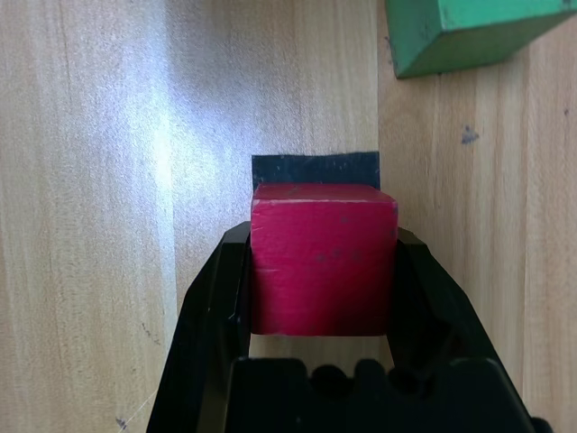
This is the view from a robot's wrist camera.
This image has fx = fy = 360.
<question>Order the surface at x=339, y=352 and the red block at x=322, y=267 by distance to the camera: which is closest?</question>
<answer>red block at x=322, y=267</answer>
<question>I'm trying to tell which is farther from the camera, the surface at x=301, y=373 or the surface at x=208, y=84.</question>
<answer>surface at x=208, y=84</answer>
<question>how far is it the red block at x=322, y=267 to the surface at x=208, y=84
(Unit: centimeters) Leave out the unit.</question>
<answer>8.6</answer>
